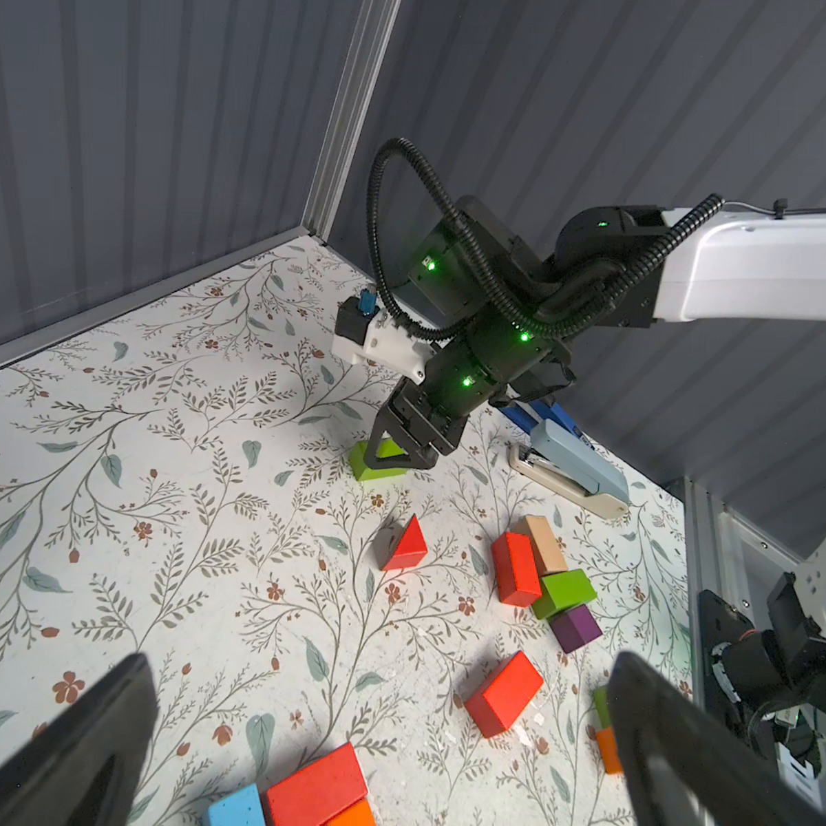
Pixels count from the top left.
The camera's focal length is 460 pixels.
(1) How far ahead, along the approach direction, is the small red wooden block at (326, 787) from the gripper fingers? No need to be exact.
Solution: ~9 cm.
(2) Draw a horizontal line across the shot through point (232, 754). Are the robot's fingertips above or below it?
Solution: Above.
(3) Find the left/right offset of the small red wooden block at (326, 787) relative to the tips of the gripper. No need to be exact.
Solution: Left: 3 cm.
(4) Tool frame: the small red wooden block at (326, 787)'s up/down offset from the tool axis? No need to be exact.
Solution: Down: 23 cm.
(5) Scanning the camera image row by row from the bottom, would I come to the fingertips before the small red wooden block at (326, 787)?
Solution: No.
